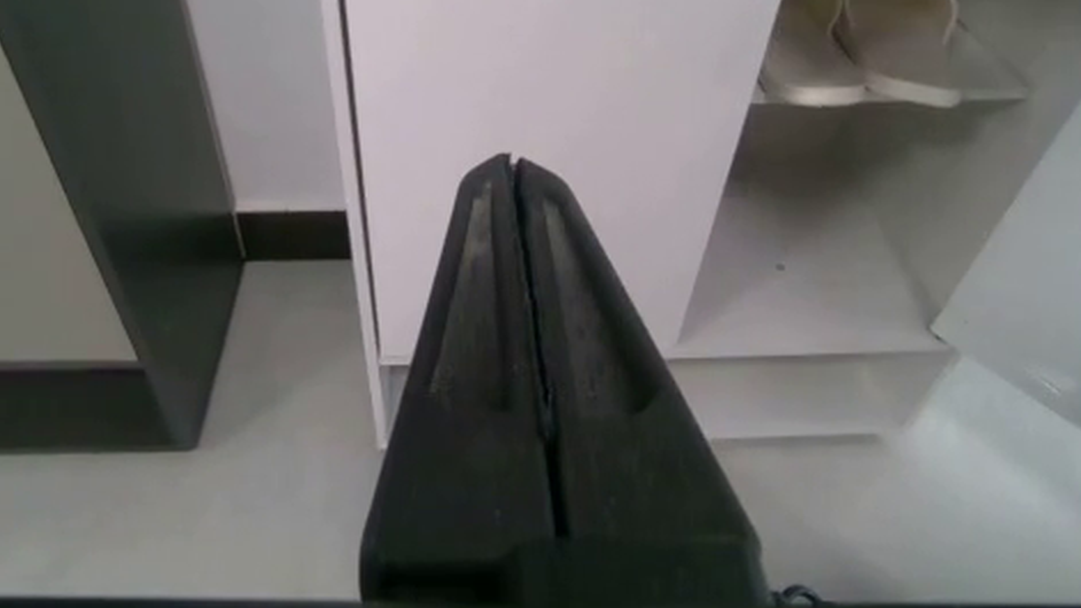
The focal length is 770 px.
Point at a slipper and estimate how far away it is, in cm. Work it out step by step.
Pixel: (900, 12)
Edges: (841, 27), (946, 42)
Apparent span = √((946 - 841)² + (42 - 27)²) = 106 px
True span ≈ 7.3 cm
Depth = focal length · true span / apparent span = 770 · 7.3 / 106 = 53.0 cm
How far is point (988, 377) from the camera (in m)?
0.753
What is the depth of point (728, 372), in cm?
72.8
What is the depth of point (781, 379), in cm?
71.8
